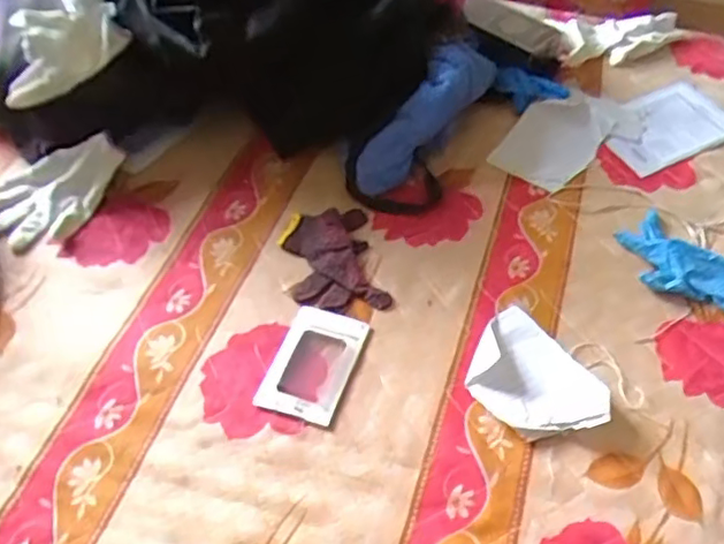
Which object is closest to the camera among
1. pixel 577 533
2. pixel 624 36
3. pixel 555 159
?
pixel 577 533

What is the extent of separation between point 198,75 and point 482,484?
0.665 meters

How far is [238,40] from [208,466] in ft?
1.798

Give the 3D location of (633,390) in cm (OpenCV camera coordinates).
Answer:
(30.6, 13.3, 72.5)

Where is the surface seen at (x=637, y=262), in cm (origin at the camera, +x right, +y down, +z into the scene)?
(35.8, -1.3, 83.8)

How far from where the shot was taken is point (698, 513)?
64.0 cm

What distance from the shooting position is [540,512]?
2.144 ft

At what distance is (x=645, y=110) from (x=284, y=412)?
0.741m

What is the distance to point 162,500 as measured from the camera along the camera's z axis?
0.684 m

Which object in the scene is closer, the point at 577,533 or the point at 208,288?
the point at 577,533

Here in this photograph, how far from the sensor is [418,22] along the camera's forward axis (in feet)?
3.527

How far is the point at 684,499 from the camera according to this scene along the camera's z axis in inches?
25.49

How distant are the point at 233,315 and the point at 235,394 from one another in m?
0.100

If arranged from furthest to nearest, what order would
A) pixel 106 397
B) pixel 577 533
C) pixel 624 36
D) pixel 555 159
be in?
pixel 624 36, pixel 555 159, pixel 106 397, pixel 577 533

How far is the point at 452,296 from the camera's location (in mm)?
815

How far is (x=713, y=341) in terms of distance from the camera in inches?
30.10

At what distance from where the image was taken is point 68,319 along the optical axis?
32.47 inches

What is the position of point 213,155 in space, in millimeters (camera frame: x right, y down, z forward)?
(-210, -166, 955)

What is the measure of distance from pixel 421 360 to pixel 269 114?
0.549 metres

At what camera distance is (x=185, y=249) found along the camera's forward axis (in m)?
0.883

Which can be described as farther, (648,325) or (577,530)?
(648,325)

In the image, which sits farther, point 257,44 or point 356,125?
point 356,125

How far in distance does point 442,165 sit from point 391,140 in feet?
0.308
